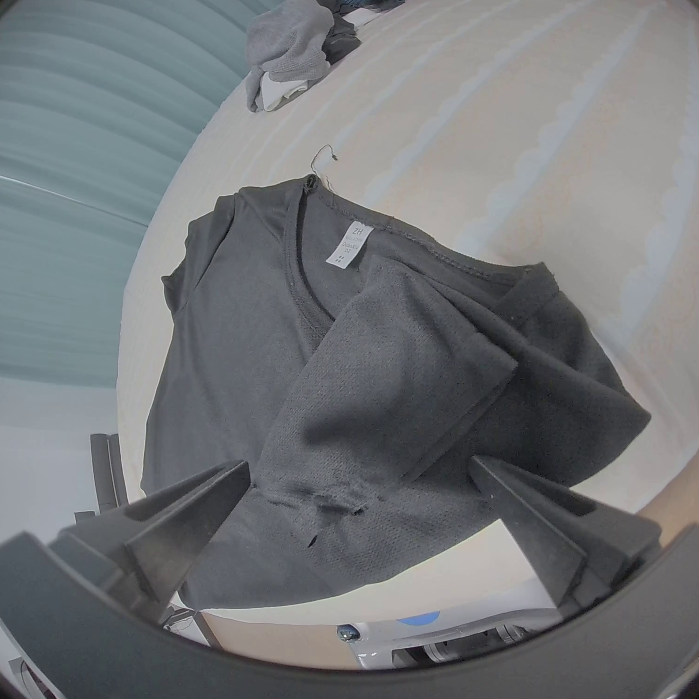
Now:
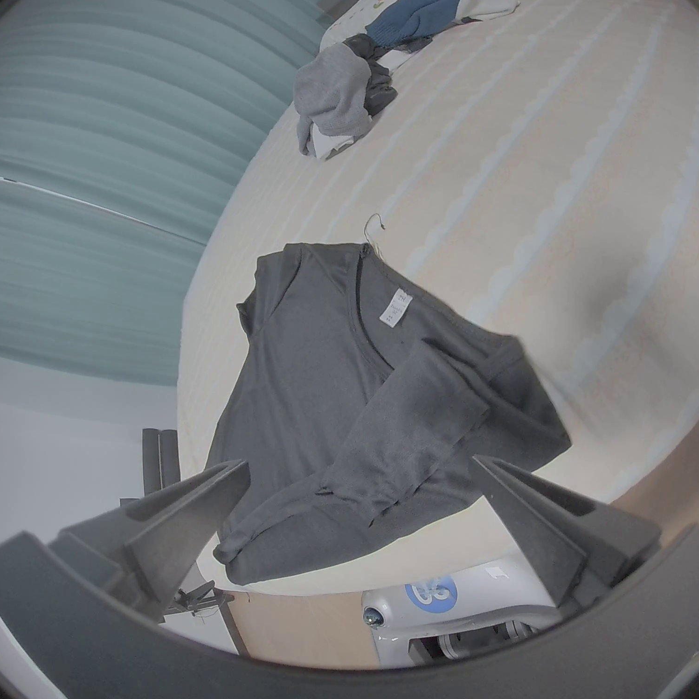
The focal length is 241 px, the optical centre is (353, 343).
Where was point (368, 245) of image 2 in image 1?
[314, 177]
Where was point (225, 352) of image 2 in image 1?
[155, 340]
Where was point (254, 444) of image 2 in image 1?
[182, 448]
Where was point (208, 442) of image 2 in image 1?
[142, 447]
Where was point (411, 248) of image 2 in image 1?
[372, 174]
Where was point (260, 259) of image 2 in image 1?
[192, 224]
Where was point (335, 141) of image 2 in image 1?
[285, 86]
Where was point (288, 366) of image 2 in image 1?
[213, 344]
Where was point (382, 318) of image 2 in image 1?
[329, 260]
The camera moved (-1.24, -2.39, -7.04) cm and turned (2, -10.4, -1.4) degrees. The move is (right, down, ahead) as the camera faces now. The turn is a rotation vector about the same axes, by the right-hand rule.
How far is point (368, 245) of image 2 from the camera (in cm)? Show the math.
In image 1: (314, 177)
Lens distortion: too large to triangulate
Depth ≈ 25.2 cm
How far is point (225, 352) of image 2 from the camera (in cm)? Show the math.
In image 1: (155, 340)
Lens distortion: too large to triangulate
Depth ≈ 53.2 cm
